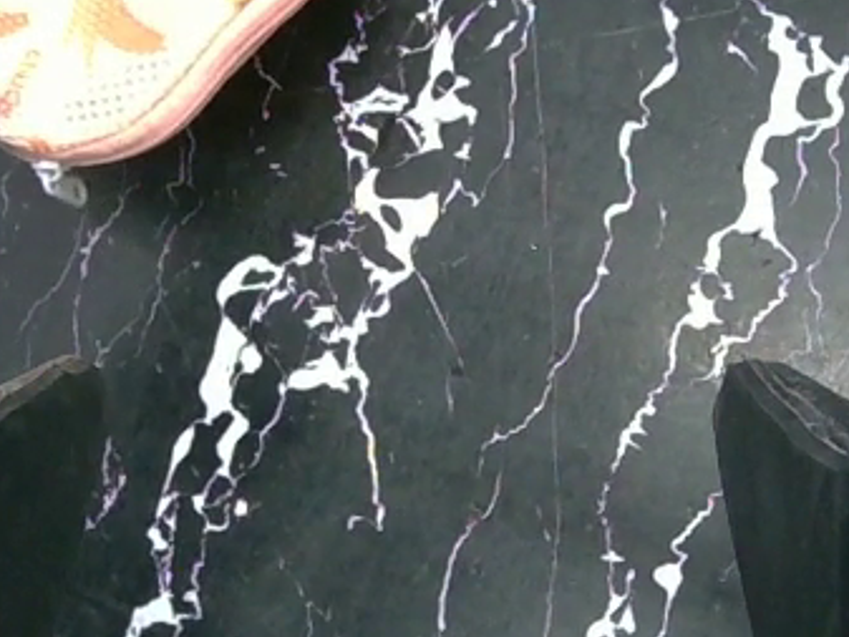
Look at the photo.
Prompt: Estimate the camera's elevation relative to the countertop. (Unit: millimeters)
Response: It's 291 mm up.

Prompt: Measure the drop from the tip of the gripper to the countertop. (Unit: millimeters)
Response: The drop is 150 mm.

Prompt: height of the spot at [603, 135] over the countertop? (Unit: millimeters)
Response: It's 0 mm up.

